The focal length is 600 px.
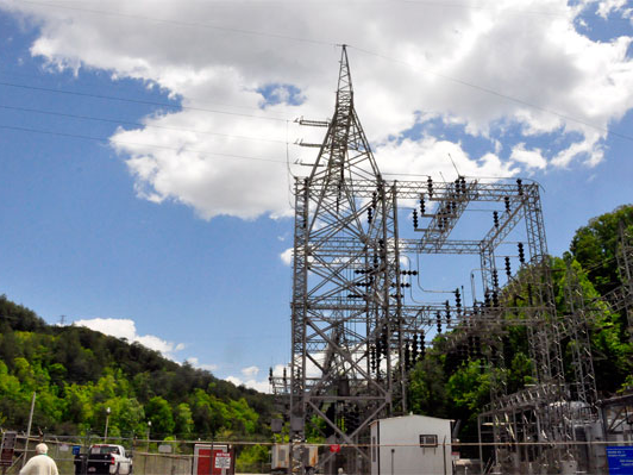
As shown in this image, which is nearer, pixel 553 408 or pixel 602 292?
pixel 553 408

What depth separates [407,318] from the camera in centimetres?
3634

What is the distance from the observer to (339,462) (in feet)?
136

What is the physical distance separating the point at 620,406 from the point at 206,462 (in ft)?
69.0

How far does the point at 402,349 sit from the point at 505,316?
2398 centimetres

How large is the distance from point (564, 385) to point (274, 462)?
18.6 m

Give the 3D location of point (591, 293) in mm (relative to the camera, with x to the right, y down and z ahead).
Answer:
(25013, 5080, 53952)

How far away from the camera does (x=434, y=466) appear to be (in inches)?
1002

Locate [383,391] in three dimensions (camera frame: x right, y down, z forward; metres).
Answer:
(3.79, 8.65, 33.61)

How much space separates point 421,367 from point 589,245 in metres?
24.1

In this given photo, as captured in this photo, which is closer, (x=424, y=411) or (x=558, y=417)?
(x=558, y=417)

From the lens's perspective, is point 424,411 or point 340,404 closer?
point 340,404

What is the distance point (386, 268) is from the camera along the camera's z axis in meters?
35.2

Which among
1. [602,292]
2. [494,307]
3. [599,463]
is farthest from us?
[602,292]

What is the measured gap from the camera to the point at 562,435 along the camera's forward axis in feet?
105

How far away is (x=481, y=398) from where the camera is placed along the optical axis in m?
58.3

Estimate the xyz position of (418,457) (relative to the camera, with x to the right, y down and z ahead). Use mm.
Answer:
(4366, 9441, 25574)

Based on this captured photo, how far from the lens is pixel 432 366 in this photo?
74.1m

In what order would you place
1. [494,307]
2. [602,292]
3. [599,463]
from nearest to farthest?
1. [599,463]
2. [494,307]
3. [602,292]

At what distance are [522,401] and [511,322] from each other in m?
5.30

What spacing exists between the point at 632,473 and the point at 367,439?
21.2 metres

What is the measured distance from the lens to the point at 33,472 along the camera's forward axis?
941 centimetres

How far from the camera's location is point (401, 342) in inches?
1336
